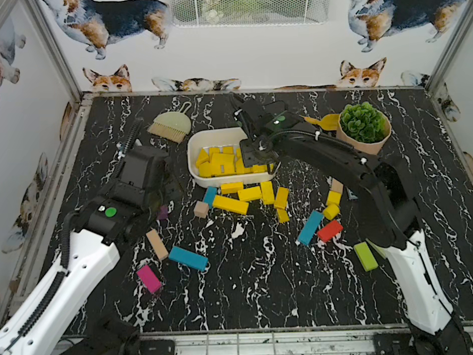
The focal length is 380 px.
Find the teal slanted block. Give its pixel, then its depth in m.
(309, 227), 0.929 m
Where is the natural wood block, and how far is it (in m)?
(159, 247), 0.898 m
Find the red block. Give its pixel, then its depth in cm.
(327, 233), 92.5 cm
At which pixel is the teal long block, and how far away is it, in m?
(191, 259), 0.880 m
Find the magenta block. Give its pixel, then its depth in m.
(145, 274), 0.861 m
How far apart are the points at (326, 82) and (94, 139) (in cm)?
77.1
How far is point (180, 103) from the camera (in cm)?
121.5
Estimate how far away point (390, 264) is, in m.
0.629
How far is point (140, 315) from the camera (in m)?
0.812
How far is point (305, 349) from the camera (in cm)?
77.1
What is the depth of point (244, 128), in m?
0.799
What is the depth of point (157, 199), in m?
0.636
